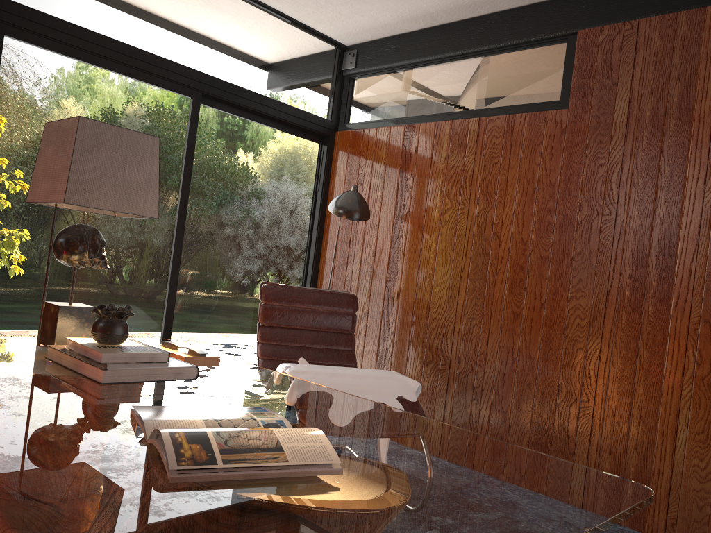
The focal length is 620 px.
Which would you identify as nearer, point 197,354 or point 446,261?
point 197,354

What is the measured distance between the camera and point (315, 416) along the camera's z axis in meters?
1.49

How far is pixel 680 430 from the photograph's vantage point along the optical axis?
2.68 meters

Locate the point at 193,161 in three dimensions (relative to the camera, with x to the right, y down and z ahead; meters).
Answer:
(-0.93, -0.60, 3.53)

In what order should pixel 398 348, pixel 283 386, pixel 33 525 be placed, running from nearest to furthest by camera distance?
pixel 33 525 → pixel 283 386 → pixel 398 348

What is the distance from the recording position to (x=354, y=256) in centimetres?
409

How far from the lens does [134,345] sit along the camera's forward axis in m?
1.78

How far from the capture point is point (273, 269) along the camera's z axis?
4085mm

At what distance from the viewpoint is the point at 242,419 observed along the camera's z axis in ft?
4.21

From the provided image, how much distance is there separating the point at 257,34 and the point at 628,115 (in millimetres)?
2204

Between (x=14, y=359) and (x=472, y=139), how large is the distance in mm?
2638

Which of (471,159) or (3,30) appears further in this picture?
(471,159)

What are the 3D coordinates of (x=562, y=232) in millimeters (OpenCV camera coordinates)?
(1051, -174, 3122)

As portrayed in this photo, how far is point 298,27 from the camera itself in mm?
4023

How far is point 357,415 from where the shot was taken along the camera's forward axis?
5.10ft

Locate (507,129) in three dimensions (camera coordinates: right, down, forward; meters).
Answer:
(0.84, -0.76, 3.40)

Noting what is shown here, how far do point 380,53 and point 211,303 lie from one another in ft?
6.49

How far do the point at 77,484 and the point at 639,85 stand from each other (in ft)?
9.64

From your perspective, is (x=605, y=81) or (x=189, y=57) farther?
(x=189, y=57)

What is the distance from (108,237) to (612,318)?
101 inches

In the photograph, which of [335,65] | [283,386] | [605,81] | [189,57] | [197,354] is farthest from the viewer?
[335,65]

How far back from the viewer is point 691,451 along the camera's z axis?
264 centimetres

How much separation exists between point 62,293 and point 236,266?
3.55ft
